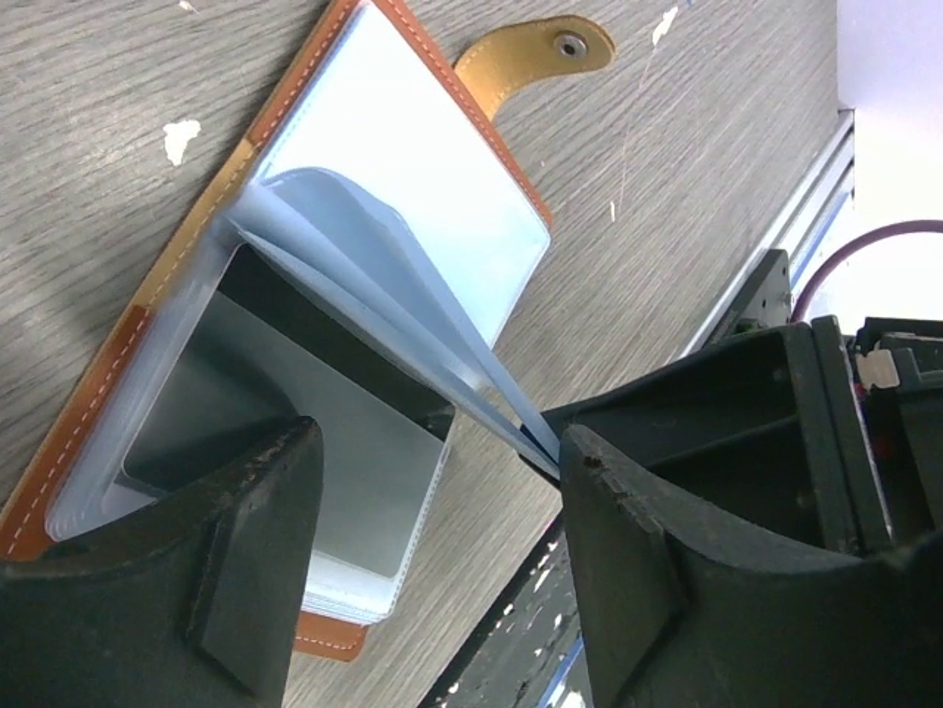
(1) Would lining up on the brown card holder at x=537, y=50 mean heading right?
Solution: yep
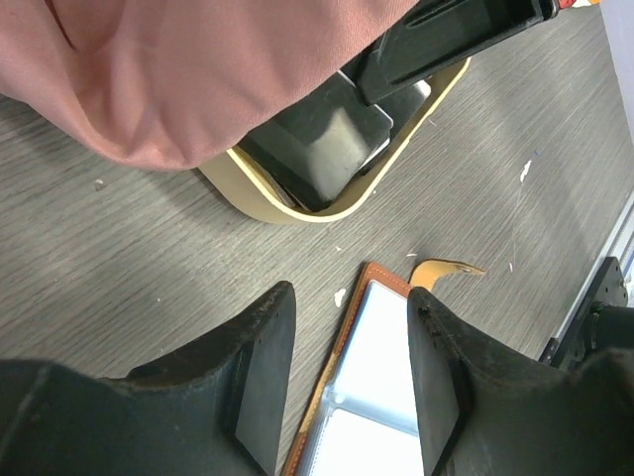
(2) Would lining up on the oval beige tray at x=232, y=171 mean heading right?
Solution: nope
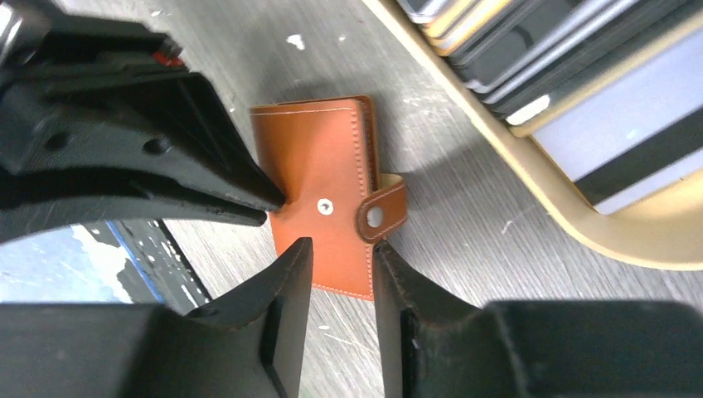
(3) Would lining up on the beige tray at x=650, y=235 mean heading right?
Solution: yep
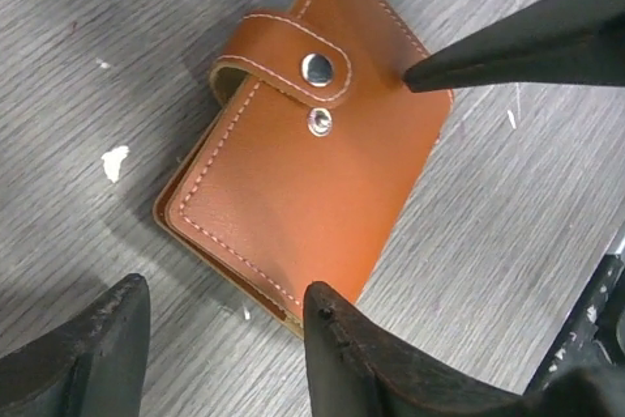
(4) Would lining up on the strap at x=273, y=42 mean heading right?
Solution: yep
